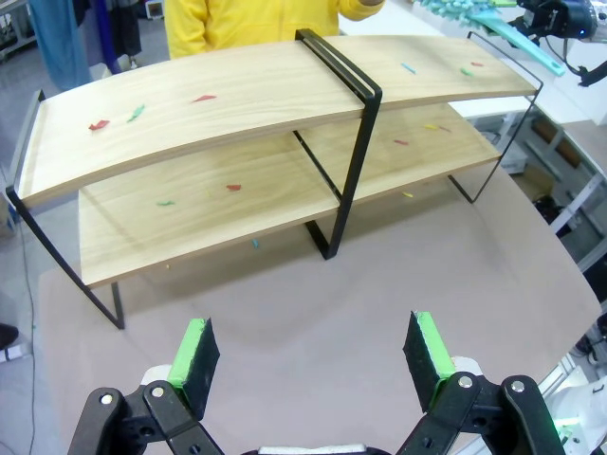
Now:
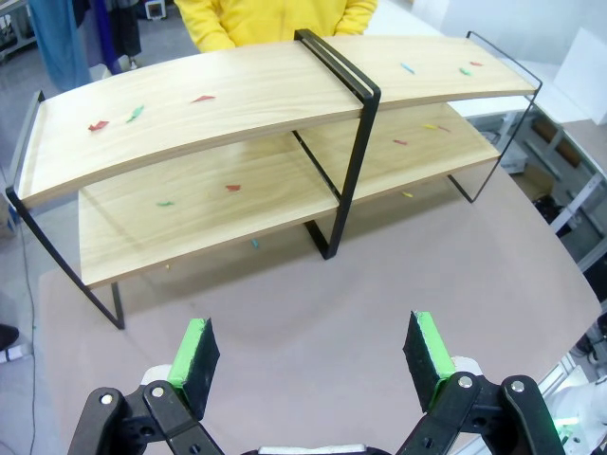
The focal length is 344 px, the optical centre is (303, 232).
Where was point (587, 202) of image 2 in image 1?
[587, 202]
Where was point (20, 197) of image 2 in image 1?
[20, 197]
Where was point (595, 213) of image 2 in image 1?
[594, 214]
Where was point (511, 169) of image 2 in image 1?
[511, 169]
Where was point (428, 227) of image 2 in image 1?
[428, 227]
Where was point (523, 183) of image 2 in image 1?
[523, 183]
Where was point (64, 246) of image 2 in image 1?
[63, 246]
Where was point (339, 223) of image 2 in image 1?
[339, 223]
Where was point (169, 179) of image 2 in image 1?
[169, 179]
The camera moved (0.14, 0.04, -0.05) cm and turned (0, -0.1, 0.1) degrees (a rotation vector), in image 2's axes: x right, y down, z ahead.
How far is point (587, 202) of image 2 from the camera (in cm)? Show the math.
In image 1: (587, 202)
Lens distortion: too large to triangulate
Estimated depth ≈ 198.0 cm
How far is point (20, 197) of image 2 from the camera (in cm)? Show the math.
In image 1: (20, 197)
Lens distortion: too large to triangulate
Estimated depth ≈ 26.2 cm
